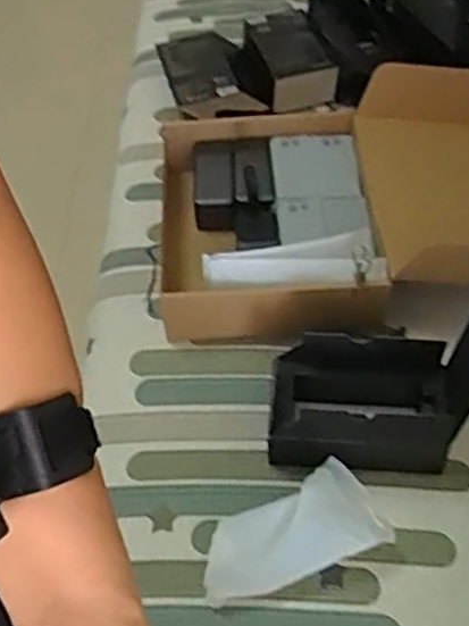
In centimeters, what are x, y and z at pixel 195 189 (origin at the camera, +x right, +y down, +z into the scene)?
(-5.3, -17.0, 107.5)

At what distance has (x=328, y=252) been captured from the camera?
2.934 feet

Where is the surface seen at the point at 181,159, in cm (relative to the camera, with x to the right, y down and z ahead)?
(-7.7, -22.0, 112.3)

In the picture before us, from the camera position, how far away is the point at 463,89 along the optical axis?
1.076 m

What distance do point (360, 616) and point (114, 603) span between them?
0.457 meters

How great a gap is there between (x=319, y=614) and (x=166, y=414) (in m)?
0.284

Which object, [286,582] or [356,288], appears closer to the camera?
[286,582]

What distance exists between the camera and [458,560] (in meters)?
0.746

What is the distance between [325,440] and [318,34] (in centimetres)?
72.8

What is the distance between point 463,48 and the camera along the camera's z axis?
1.192m

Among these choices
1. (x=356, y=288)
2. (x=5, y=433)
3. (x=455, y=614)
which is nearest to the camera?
(x=5, y=433)

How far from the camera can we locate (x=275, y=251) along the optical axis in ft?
2.996

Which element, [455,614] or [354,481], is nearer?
[455,614]

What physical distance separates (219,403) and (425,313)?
0.259 m

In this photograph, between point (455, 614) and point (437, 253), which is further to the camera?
point (437, 253)

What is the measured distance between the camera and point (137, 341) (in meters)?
0.948

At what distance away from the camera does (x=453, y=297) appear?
88.0 cm

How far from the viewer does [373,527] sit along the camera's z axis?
73.4cm

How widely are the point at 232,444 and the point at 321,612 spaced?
20.3 centimetres

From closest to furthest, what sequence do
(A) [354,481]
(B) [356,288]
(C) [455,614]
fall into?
(C) [455,614] < (A) [354,481] < (B) [356,288]

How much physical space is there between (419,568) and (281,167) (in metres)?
0.577

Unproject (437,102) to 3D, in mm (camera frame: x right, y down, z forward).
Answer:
(281, -290, 1085)

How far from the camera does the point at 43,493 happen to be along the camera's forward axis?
1.056ft
